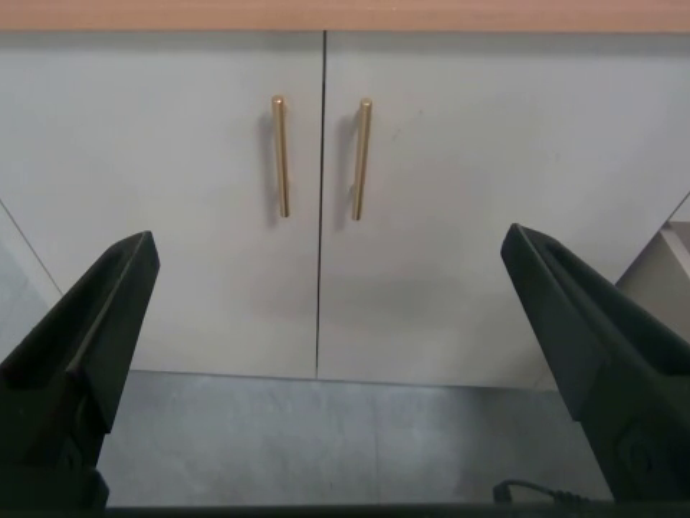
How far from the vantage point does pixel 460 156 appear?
20.32 inches

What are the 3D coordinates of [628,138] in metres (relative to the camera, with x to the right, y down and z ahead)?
(0.293, -0.124, 0.507)

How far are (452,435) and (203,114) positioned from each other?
32.84 inches

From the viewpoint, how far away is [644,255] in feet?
2.16

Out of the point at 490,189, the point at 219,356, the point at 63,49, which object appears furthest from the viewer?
the point at 219,356

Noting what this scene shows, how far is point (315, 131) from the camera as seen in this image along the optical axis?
1.586ft

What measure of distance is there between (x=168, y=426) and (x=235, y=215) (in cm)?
60.9

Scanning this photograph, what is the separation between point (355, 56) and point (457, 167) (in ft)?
0.58

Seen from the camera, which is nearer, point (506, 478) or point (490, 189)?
point (490, 189)

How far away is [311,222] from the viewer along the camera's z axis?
23.31 inches

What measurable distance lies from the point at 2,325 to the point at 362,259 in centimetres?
52.5

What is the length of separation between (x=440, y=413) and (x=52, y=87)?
0.93 metres

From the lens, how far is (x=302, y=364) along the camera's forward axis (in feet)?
2.94

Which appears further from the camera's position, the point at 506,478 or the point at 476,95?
the point at 506,478

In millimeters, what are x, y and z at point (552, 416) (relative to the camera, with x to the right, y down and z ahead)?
(450, 343, 1044)

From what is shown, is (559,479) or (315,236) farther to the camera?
(559,479)

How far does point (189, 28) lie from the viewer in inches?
15.14

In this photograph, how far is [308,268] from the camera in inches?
26.08

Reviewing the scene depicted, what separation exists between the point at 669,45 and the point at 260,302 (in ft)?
1.87

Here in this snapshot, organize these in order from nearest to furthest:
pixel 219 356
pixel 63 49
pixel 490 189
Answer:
pixel 63 49 < pixel 490 189 < pixel 219 356

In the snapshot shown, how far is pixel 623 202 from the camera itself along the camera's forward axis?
1.901ft

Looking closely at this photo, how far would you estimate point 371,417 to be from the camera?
3.300 ft

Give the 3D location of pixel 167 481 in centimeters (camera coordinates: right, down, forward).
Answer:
(-35.2, 44.4, 88.6)
